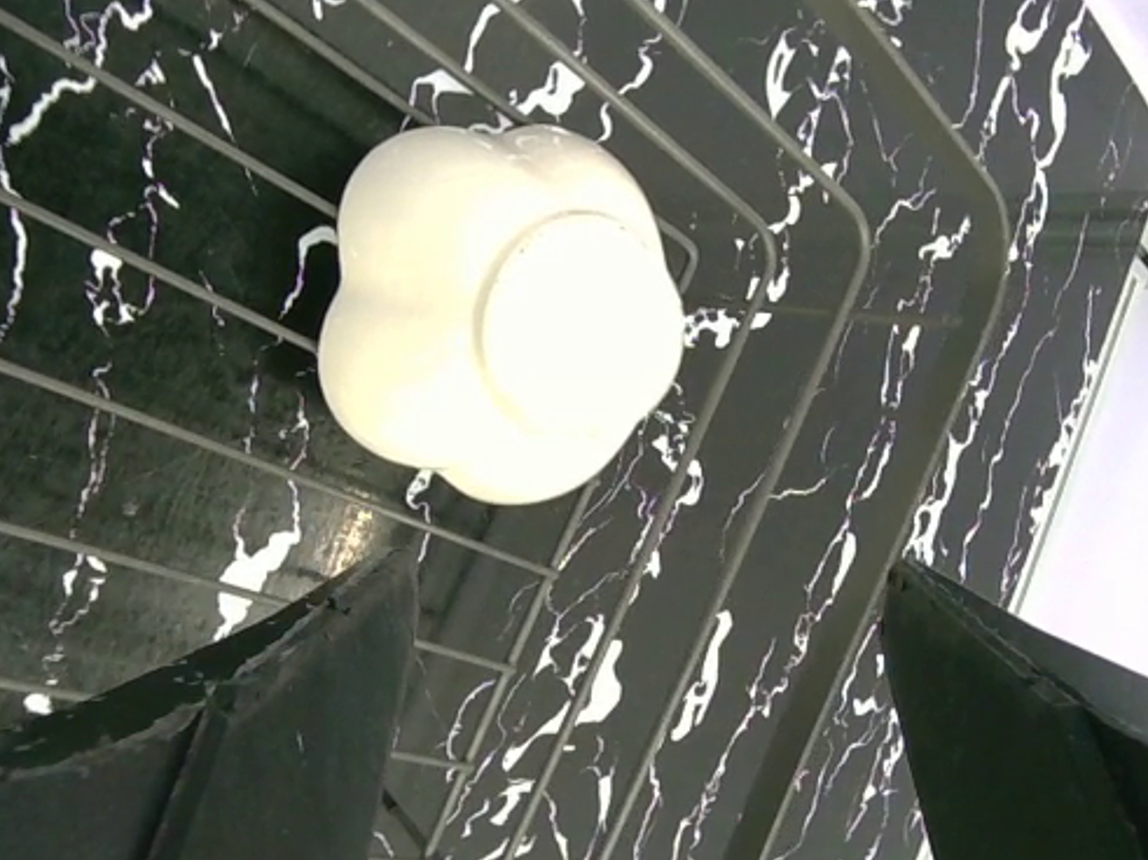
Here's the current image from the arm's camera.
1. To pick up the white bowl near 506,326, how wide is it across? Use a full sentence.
In reality, the white bowl near 506,326 is 8.2 cm wide.
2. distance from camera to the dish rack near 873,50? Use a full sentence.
The dish rack near 873,50 has a depth from the camera of 17.8 cm.
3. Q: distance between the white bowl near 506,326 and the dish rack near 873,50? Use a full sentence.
The direct distance between the white bowl near 506,326 and the dish rack near 873,50 works out to 9.2 cm.
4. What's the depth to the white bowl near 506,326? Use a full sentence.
Along the camera's viewing axis, the white bowl near 506,326 is 19.5 cm out.
